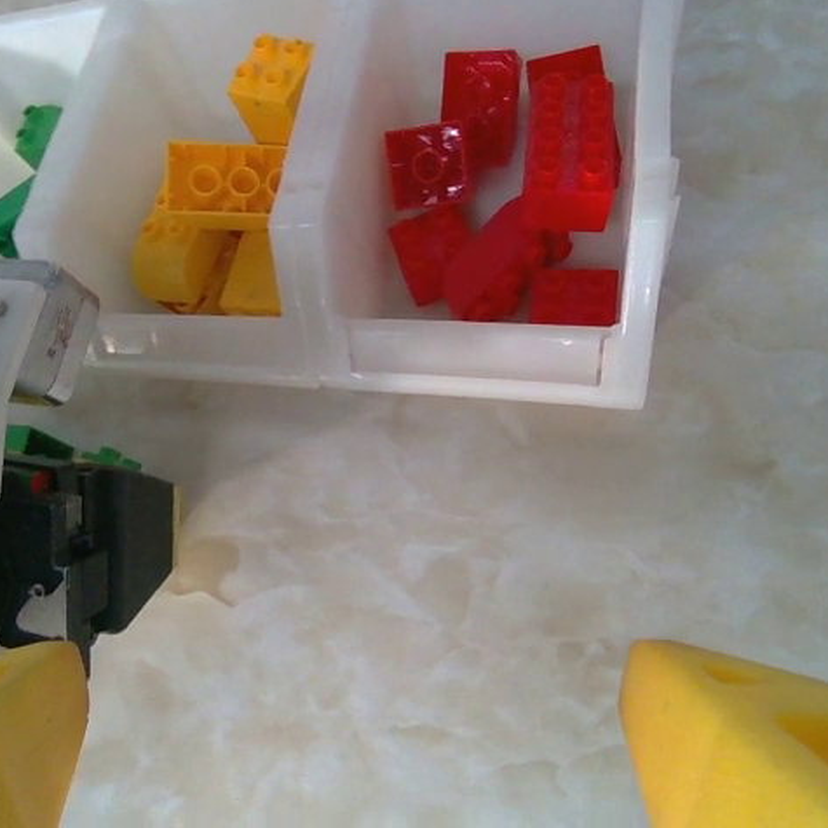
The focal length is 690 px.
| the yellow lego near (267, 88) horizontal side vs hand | Left. |
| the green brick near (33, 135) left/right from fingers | Left 18 centimeters. |
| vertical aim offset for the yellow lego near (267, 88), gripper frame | Up 7 centimeters. |
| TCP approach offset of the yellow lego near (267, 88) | 24 centimeters. |
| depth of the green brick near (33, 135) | 39 centimeters. |
